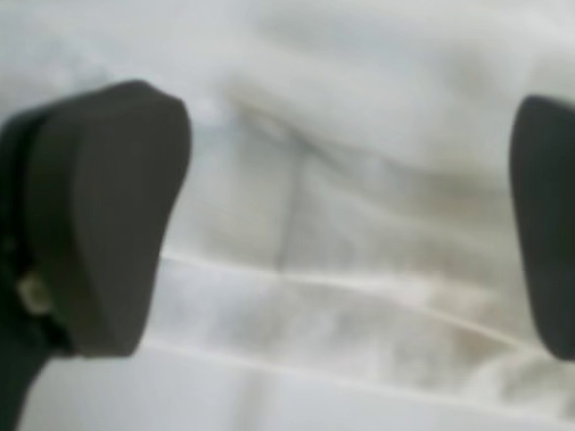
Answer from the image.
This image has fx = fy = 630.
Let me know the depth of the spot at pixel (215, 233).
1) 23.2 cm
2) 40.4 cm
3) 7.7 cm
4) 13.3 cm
1
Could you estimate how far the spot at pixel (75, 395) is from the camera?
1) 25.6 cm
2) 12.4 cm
1
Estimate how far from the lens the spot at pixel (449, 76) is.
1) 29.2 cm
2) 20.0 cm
2
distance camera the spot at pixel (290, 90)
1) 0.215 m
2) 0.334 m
1
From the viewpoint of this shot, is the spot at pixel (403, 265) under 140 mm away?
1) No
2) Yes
1
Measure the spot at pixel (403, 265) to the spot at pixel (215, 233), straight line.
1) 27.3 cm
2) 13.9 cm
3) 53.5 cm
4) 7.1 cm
4
